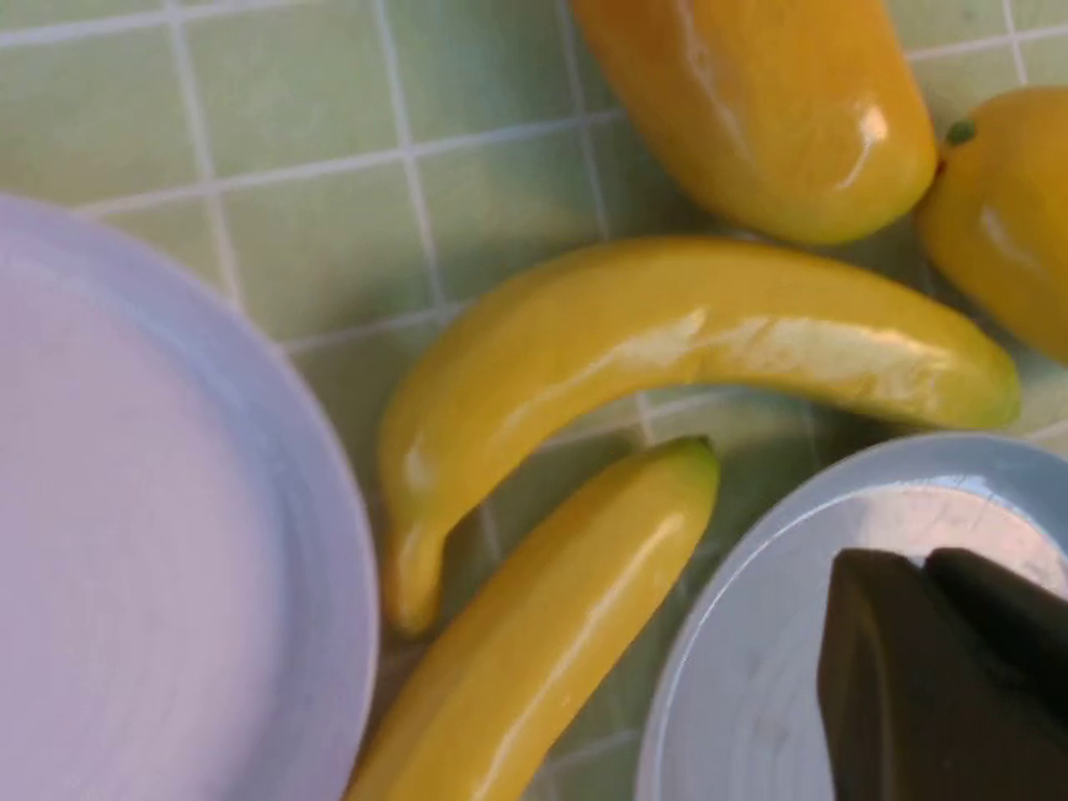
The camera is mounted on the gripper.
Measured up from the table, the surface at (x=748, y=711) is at 0 cm.
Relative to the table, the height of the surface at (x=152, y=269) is 2 cm.
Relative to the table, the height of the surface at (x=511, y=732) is 4 cm.
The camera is 25 cm above the table.
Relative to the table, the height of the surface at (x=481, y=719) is 4 cm.
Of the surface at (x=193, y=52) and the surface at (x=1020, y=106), the surface at (x=193, y=52) is lower.
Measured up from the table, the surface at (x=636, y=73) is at 3 cm.
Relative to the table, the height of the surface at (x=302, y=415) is 2 cm.
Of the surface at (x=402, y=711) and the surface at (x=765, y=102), the surface at (x=402, y=711) is lower.
